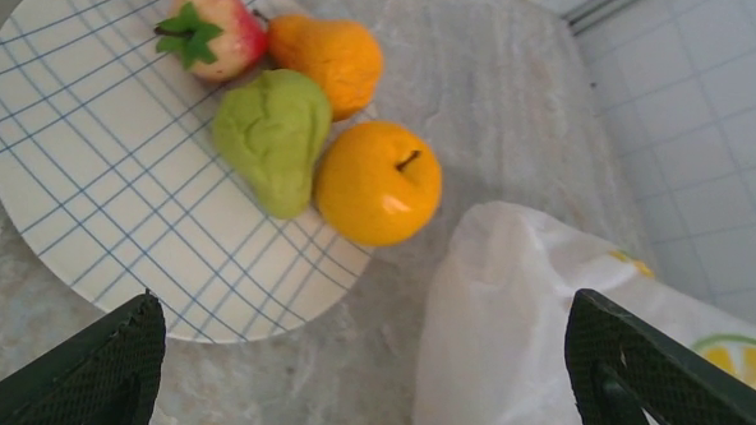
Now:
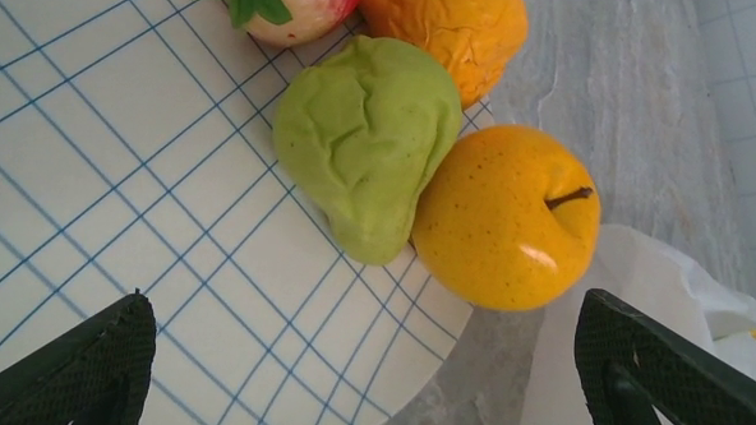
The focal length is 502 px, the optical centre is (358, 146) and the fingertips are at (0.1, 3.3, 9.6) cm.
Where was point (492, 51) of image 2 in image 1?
[355, 74]
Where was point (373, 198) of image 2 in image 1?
[276, 165]
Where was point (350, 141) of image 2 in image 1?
[255, 127]
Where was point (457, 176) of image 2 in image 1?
[335, 153]
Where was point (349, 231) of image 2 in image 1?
[266, 191]
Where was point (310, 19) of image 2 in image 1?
[230, 60]
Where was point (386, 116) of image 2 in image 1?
[274, 109]
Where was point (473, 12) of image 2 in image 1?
[337, 50]
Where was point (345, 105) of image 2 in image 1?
[250, 106]
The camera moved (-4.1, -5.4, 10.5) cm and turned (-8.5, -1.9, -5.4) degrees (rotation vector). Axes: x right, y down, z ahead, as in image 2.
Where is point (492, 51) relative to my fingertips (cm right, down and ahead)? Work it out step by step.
In image 1: (355, 74)
Lens distortion: small
With the camera's turn undone = (355, 74) rotated by (8.5, 1.9, 5.4) degrees = (382, -3)
Parallax in x = 382 − 492 = -110 px
Pixels from centre = 382 − 358 = 24 px
Depth = (focal length × move right − pixels from centre × move ahead) / parallax = (502 × (-4.1) − 24 × 10.5) / (-110) = (-2058.2 − 252) / (-110) = -2310.2 / (-110) = 21.0 cm
Right of the camera = (x − centre x) × depth / focal length = (492 − 358) × 21.0 / 502 = 5.6 cm
Down from the camera = (y − centre y) × depth / focal length = (51 − 146) × 21.0 / 502 = -4.0 cm
Offset = (right, down, depth) − fingertips = (5.6, -4.0, 21.0) − (0.1, 3.3, 9.6) = (5.5, -7.3, 11.4) cm
Between the fingers? no
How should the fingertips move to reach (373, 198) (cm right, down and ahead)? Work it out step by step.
In image 1: (276, 165)
Lens distortion: small
With the camera's turn undone = (276, 165) rotated by (8.5, 1.9, 5.4) degrees = (295, 83)
Parallax in y = 83 − 198 = -115 px
Pixels from centre = 83 − 146 = -63 px
Depth = (focal length × move down − pixels from centre × move ahead) / parallax = (502 × (-5.4) − (-63) × 10.5) / (-115) = (-2710.8 − (-661.5)) / (-115) = -2049.3 / (-115) = 17.8 cm
Right of the camera = (x − centre x) × depth / focal length = (373 − 358) × 17.8 / 502 = 0.5 cm
Down from the camera = (y − centre y) × depth / focal length = (198 − 146) × 17.8 / 502 = 1.8 cm
Offset = (right, down, depth) − fingertips = (0.5, 1.8, 17.8) − (0.1, 3.3, 9.6) = (0.4, -1.5, 8.2) cm
Between the fingers? no
